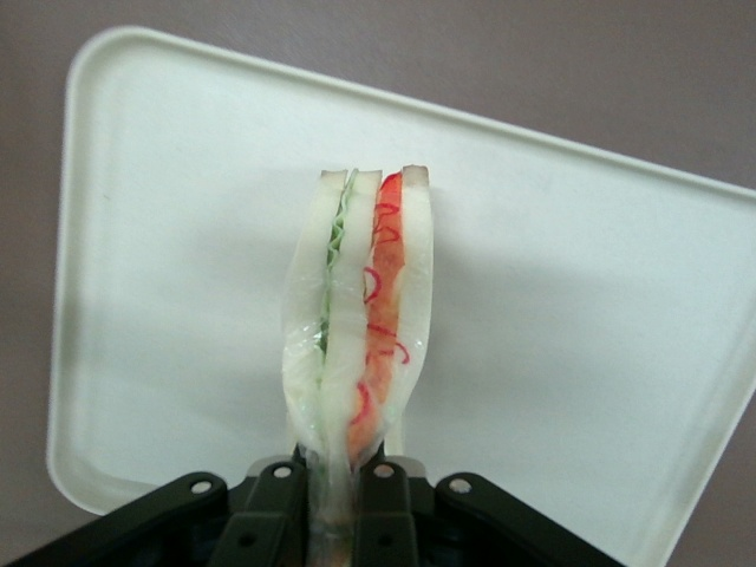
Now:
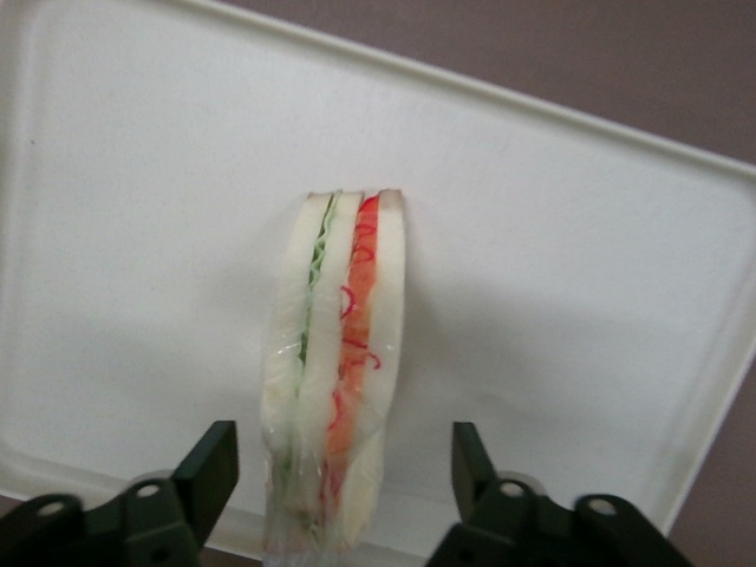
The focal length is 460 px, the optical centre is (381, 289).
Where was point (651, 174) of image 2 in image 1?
[680, 207]
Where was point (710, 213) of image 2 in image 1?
[733, 239]
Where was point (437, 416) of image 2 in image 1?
[488, 426]
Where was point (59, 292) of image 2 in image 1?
[141, 335]
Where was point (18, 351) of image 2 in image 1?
[105, 389]
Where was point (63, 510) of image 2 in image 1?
on the gripper
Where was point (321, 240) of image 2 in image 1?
moved
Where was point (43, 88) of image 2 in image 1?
[120, 152]
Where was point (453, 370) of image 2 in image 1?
[502, 386]
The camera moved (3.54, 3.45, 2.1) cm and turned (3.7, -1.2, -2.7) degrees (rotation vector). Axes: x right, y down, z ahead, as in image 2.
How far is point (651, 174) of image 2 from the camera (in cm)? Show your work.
In image 1: (680, 207)
Lens distortion: small
Corrected for the turn = (680, 207) rotated by (-3.7, 1.2, 2.7) degrees = (694, 251)
Shift in y = 251 - 174 = 77 px
Pixels from centre = 251 - 289 = -38 px
Depth = (focal length * move down - pixels from centre * move ahead) / shift = (460 * 3.45 - (-38) * 2.1) / 77 = (1587 - (-79.8)) / 77 = 1666.8 / 77 = 21.6 cm
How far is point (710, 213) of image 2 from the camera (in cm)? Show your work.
In image 1: (733, 239)
Lens distortion: small
Corrected for the turn = (733, 239) rotated by (-3.7, 1.2, 2.7) degrees = (748, 285)
Shift in y = 285 - 213 = 72 px
Pixels from centre = 285 - 289 = -4 px
Depth = (focal length * move down - pixels from centre * move ahead) / shift = (460 * 3.45 - (-4) * 2.1) / 72 = (1587 - (-8.4)) / 72 = 1595.4 / 72 = 22.2 cm
